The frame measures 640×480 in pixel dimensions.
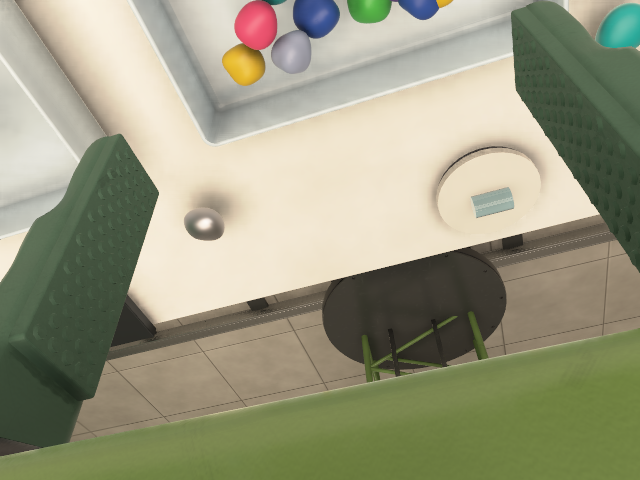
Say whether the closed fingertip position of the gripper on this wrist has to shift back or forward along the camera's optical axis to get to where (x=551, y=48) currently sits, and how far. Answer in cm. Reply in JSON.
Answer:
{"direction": "back", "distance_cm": 3.4}

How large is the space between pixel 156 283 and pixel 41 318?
528mm

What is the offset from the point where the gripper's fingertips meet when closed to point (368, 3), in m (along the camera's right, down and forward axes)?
(0.033, -0.118, 0.198)

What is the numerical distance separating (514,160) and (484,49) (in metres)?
0.134

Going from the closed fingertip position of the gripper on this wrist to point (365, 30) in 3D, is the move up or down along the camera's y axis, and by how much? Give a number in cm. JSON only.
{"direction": "up", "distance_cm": 13.2}

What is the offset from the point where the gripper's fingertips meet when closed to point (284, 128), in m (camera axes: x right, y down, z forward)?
(-0.031, -0.067, 0.336)

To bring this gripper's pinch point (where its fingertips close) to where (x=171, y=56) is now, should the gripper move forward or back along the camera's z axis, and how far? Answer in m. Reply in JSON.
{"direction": "forward", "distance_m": 0.244}

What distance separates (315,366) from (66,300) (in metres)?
1.947

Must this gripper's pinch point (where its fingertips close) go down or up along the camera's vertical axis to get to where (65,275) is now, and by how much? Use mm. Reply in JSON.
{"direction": "down", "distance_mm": 42}

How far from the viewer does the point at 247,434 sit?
5.0 centimetres

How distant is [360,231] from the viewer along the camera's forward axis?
1.853ft

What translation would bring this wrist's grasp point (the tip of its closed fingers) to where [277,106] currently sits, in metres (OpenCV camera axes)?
(-0.033, -0.075, 0.288)

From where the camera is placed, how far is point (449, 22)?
0.416m

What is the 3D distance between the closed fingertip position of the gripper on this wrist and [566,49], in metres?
0.063

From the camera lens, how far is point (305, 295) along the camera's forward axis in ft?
5.665

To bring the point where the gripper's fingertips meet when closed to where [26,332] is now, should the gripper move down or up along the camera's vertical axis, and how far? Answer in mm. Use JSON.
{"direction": "down", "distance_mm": 51}

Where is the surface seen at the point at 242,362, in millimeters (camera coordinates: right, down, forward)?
(-289, 457, 1961)

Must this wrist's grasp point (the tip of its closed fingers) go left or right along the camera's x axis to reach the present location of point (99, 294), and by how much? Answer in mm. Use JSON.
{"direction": "left", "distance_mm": 48}

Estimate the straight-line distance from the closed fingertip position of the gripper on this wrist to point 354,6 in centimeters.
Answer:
23.9

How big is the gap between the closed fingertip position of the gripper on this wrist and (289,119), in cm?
27.3
